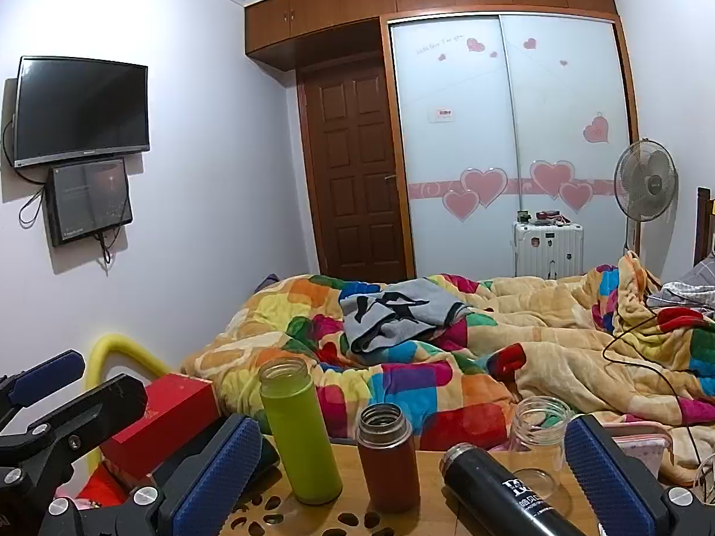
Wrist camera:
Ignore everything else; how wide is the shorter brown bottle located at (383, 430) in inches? 2 inches
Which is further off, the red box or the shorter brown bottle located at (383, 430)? the red box
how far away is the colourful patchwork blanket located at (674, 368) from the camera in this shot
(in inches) 26 inches
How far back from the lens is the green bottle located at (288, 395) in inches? 14 inches
